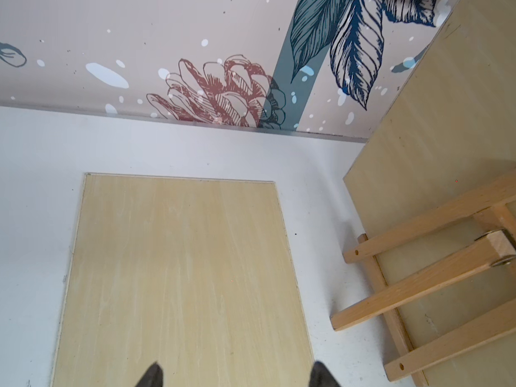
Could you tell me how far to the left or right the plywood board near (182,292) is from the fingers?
That's 6.5 cm to the left.
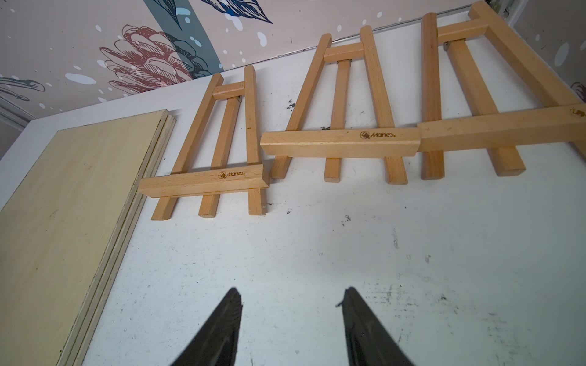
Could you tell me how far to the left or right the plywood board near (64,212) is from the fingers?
That's 37.8 cm to the left.
